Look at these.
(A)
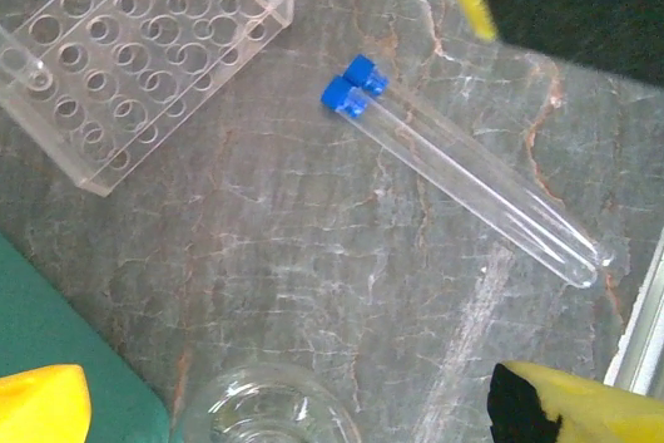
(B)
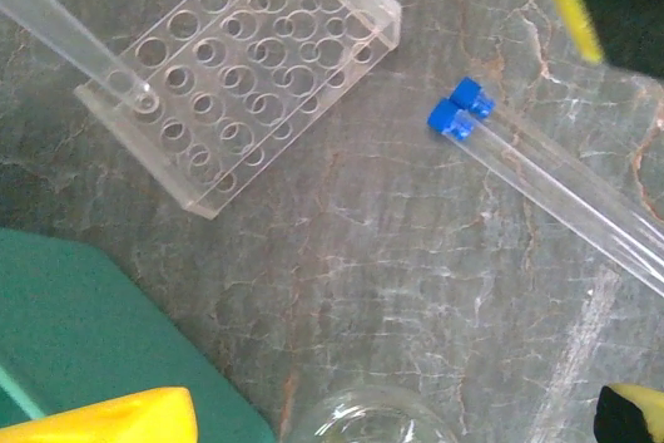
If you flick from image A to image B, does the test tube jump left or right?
right
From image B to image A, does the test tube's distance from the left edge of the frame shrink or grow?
shrink
